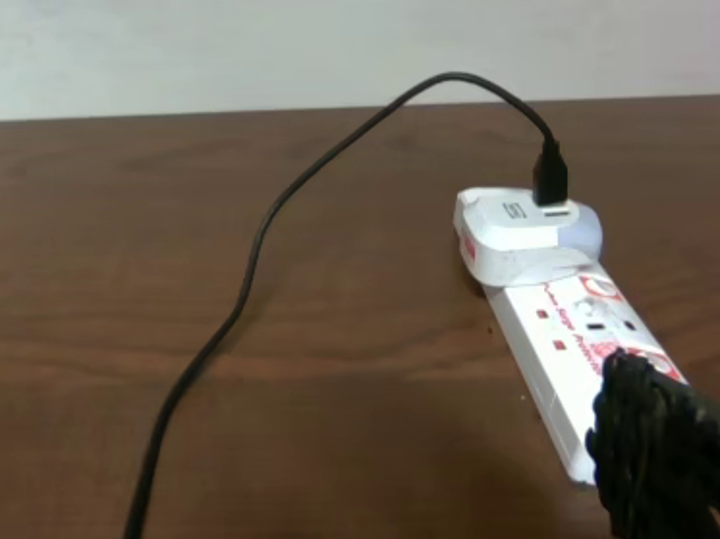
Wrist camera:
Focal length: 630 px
**Question:** Does the white adapter at (x=529, y=246) sit on the left-hand side of the gripper in this picture? Write 1 for yes and 0 for no.
**Answer:** 0

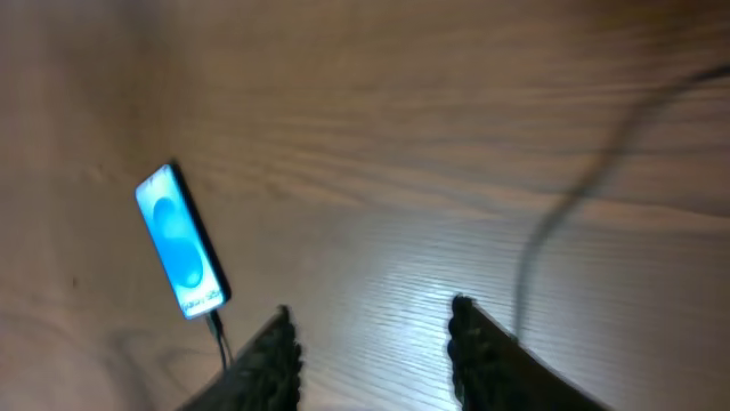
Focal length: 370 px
**Question:** Does the phone at (x=171, y=216) sit on the left-hand side of the gripper in this picture? Write 1 for yes and 0 for no.
**Answer:** 1

